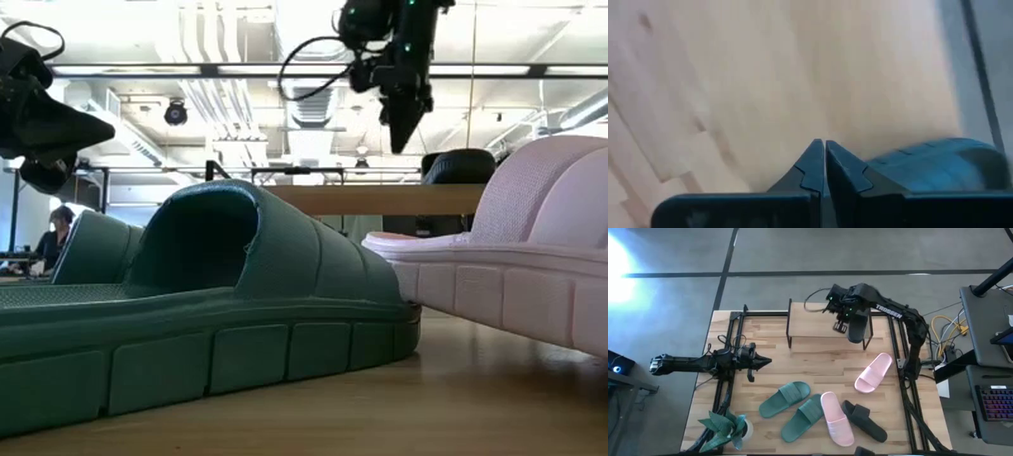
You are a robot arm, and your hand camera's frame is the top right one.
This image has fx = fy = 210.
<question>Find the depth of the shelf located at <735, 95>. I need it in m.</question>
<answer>0.282 metres</answer>
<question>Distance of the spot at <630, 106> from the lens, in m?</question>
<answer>0.257 metres</answer>
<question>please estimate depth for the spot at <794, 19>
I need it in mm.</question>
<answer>280 millimetres</answer>
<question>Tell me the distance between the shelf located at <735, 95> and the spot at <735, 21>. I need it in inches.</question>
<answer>3.8 inches</answer>
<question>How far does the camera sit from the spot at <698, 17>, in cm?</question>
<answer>25.8 centimetres</answer>
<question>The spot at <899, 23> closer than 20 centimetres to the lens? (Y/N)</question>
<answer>N</answer>
